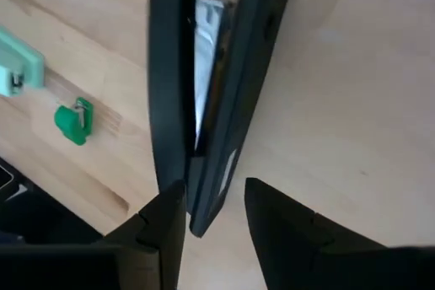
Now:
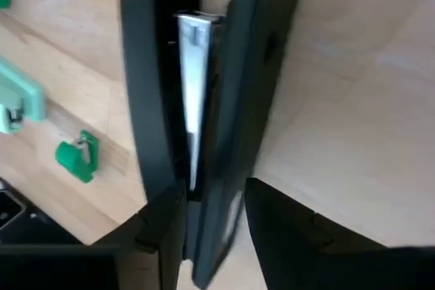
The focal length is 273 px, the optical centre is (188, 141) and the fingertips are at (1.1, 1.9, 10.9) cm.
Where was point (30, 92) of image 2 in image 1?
[31, 60]
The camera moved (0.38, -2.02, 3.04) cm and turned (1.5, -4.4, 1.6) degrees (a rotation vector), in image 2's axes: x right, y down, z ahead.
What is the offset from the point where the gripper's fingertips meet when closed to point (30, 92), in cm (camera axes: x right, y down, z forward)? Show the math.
In image 1: (31, 60)
Lens distortion: small
Without the rotation = (31, 60) rotated by (-1.5, 4.4, -1.6) degrees = (57, 75)
Shift in x = 57 − 30 = 27 px
Pixels from centre = 57 − 188 = -131 px
Depth = (focal length × move right − pixels from centre × move ahead) / shift = (273 × 0.38 − (-131) × 3.04) / 27 = (103.74 − (-398.24)) / 27 = 501.98 / 27 = 18.6 cm
Right of the camera = (x − centre x) × depth / focal length = (30 − 188) × 18.6 / 273 = -10.8 cm
Down from the camera = (y − centre y) × depth / focal length = (92 − 141) × 18.6 / 273 = -3.3 cm
From the fingertips = (right, down, depth) − fingertips = (-10.8, -3.3, 18.6) − (1.1, 1.9, 10.9) = (-11.9, -5.2, 7.7) cm
Would closing now pinch that exact spot? no
